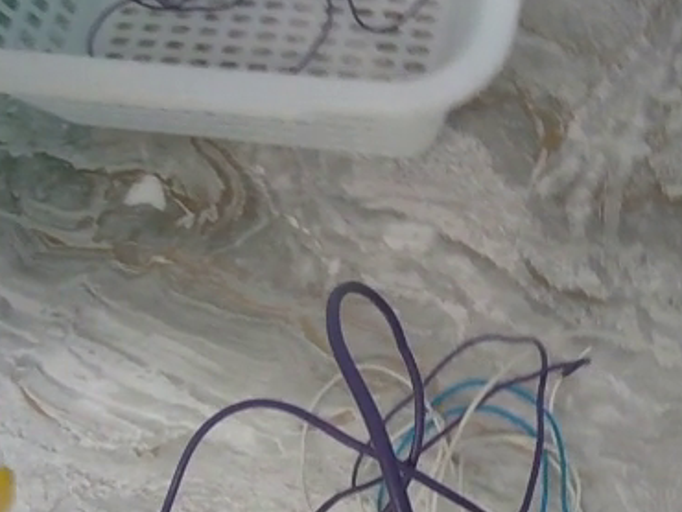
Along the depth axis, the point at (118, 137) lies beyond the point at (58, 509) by 6.7 centimeters.
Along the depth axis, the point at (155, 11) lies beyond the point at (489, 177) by 6.5 centimeters.
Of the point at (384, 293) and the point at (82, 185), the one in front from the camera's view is the point at (384, 293).
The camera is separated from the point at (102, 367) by 34.0 centimeters.
